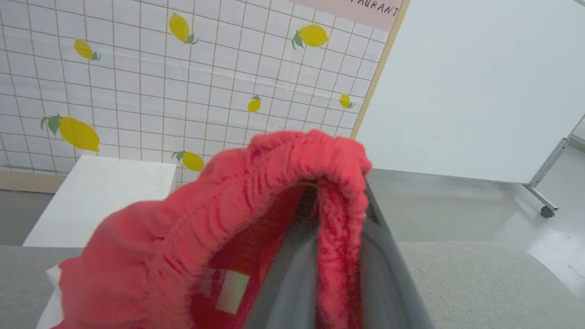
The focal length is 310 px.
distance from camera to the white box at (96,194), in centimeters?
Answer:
About 66.5 cm.
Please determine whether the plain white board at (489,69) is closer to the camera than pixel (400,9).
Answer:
No
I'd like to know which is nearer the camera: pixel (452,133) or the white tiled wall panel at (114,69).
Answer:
The white tiled wall panel at (114,69) sits closer.
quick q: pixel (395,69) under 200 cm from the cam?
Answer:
Yes
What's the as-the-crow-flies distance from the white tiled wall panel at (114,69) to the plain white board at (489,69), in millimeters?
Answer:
About 1000 mm.
